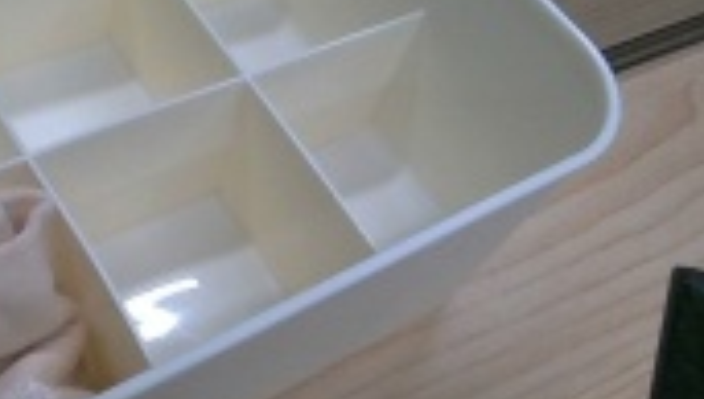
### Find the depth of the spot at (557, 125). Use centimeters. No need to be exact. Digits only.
22

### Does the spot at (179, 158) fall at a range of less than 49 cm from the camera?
Yep

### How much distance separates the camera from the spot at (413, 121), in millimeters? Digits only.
263

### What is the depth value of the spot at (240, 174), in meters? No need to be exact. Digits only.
0.23

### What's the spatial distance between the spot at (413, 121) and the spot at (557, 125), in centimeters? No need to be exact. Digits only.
5

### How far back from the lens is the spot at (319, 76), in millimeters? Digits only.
236

